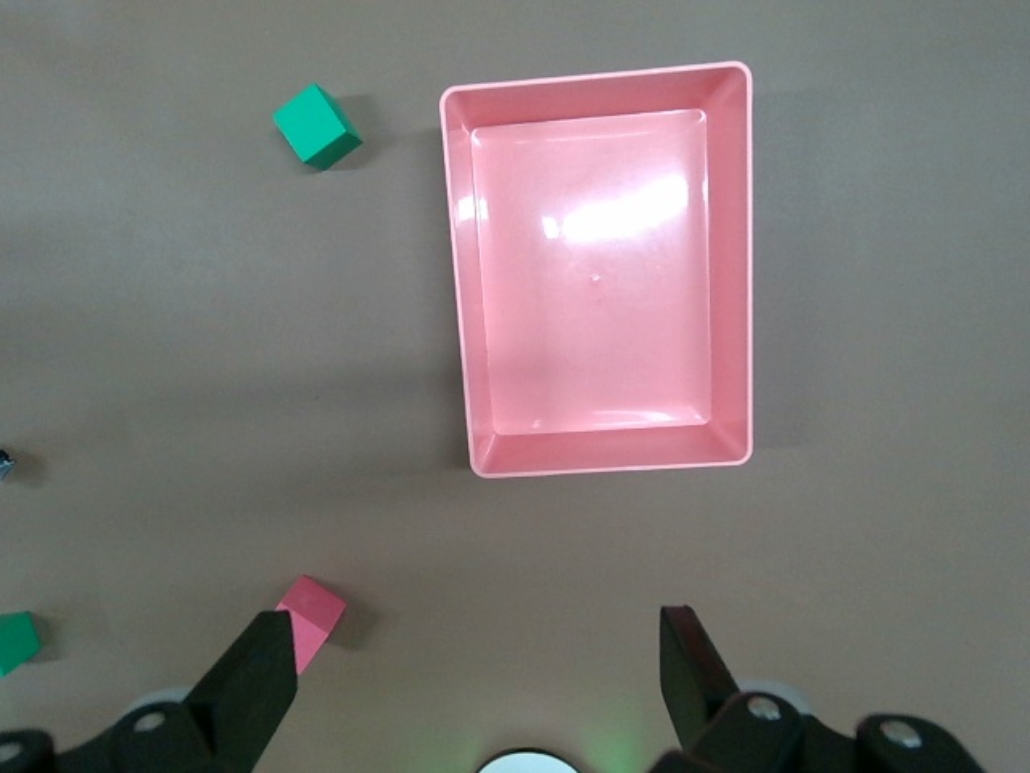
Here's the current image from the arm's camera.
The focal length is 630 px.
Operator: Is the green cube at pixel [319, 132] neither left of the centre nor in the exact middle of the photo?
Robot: no
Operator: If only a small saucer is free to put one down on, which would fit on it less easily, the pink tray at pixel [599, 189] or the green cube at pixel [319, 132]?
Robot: the pink tray
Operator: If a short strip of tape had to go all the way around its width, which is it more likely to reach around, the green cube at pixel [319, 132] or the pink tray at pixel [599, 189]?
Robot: the green cube
